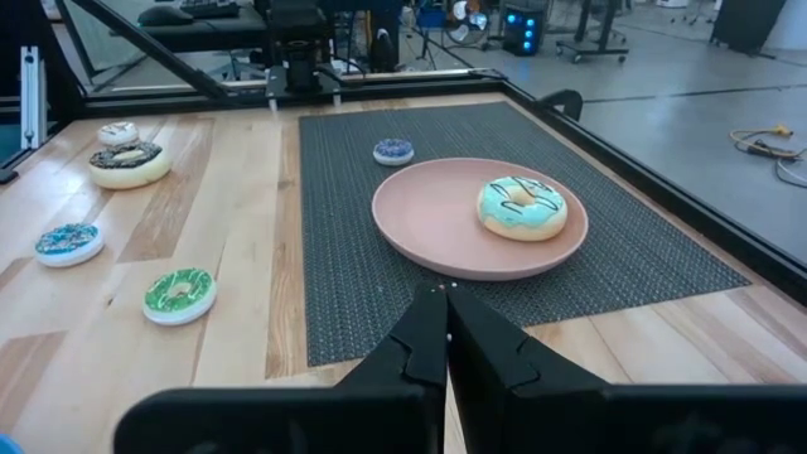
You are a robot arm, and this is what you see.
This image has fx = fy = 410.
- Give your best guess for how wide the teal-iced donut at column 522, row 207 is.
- I'd put it at 0.079 m.
